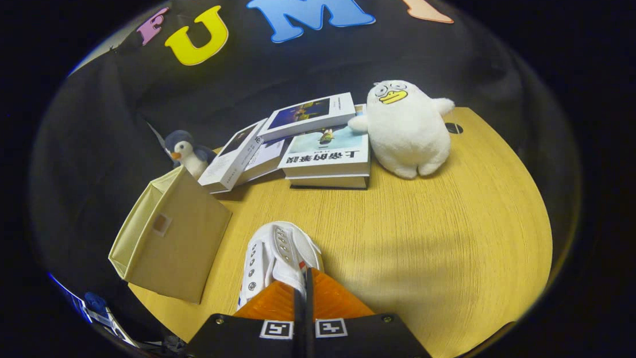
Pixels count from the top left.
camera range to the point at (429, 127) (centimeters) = 25
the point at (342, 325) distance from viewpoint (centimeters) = 6
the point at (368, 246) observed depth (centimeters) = 26
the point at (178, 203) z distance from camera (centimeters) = 27
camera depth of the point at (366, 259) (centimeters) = 24
